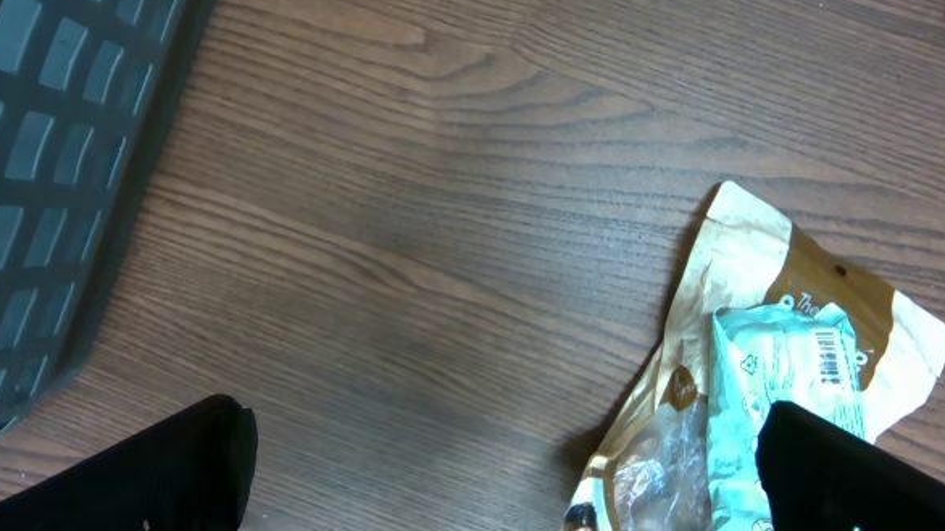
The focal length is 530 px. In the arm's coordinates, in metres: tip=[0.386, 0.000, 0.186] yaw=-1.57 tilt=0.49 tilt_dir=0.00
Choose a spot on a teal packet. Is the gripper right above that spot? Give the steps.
Teal packet: at (782, 352)
Spot straight below the gripper: (494, 314)
Offset right in the picture ≈ 0.132 m
Offset up in the picture ≈ -0.011 m
Picture right, in the arm's axes = (cos(yaw), sin(yaw)) = (cos(-1.57), sin(-1.57)) = (0.001, -1.000)
Picture up, in the arm's axes = (-sin(yaw), cos(yaw)) = (1.000, 0.001)
Move = offset right × picture right + offset up × picture up = 0.132 × (0.001, -1.000) + (-0.011) × (1.000, 0.001) = (-0.011, -0.132) m
Goal = tip + move = (0.386, 0.000) + (-0.011, -0.132) = (0.375, -0.132) m
Length of the move = √((-0.011)² + (-0.132)²) = 0.132 m
Lined up (within 0.02 m)? 0.132 ≥ 0.02, so no
